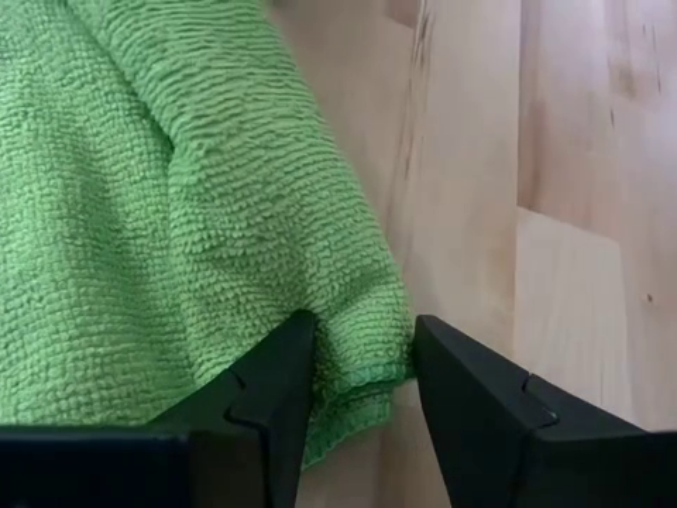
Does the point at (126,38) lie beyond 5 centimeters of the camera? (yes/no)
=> Yes
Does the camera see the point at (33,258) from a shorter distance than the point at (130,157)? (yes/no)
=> Yes
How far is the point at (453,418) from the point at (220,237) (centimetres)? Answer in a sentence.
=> A straight line from the point at (453,418) to the point at (220,237) would be 5.9 centimeters long.
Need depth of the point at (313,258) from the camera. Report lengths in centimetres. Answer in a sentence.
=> From the lens, the point at (313,258) is about 10.5 centimeters away.
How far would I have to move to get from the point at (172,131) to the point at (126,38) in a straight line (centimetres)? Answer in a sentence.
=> From the point at (172,131) to the point at (126,38) it is 2.7 centimeters.
